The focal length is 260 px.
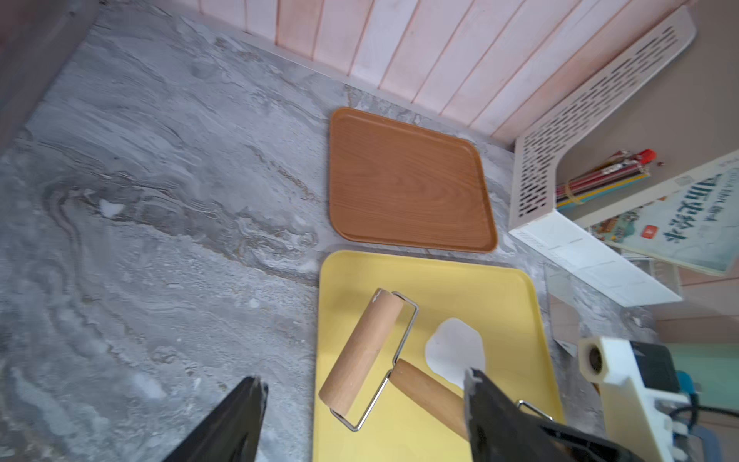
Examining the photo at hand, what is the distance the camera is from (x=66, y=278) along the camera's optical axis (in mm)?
250

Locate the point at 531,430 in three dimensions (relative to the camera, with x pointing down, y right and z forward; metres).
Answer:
(0.046, 0.043, 0.065)

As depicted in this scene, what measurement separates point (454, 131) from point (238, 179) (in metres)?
0.419

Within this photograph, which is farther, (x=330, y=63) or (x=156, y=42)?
(x=330, y=63)

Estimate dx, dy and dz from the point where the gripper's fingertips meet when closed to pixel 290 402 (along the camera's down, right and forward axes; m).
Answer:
(0.118, -0.079, 0.184)

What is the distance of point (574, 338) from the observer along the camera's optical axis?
18.18 inches

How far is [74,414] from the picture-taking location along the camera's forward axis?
22.3 cm

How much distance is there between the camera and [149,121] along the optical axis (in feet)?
1.067

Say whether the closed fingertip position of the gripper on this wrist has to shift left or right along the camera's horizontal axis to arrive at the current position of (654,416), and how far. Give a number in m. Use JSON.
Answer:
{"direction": "right", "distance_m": 0.186}

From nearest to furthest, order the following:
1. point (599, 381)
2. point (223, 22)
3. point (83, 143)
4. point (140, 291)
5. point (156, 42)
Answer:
point (599, 381)
point (140, 291)
point (83, 143)
point (156, 42)
point (223, 22)

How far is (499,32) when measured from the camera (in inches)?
16.77

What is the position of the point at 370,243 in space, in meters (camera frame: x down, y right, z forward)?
(0.010, 0.011, 0.373)

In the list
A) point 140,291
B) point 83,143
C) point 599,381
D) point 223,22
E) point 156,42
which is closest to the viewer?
point 599,381

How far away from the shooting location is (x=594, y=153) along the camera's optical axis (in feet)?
1.366

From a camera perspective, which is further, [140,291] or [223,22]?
[223,22]

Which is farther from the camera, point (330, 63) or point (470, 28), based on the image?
point (330, 63)

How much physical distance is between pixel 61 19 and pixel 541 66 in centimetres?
71.9

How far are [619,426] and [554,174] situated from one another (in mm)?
379

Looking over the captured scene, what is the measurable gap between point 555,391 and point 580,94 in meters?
0.483

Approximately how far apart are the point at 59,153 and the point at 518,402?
0.627 m

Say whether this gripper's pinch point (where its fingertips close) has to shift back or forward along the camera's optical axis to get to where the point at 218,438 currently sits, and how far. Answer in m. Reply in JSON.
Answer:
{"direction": "back", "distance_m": 0.027}

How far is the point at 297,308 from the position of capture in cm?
31.2

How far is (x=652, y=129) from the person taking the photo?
0.353 metres

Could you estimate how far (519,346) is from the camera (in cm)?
40.6

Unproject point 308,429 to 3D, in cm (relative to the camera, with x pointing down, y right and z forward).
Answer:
(19.4, -5.8, 27.8)

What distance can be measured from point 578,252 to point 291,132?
0.530 metres

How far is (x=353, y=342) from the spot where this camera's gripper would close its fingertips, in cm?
13.2
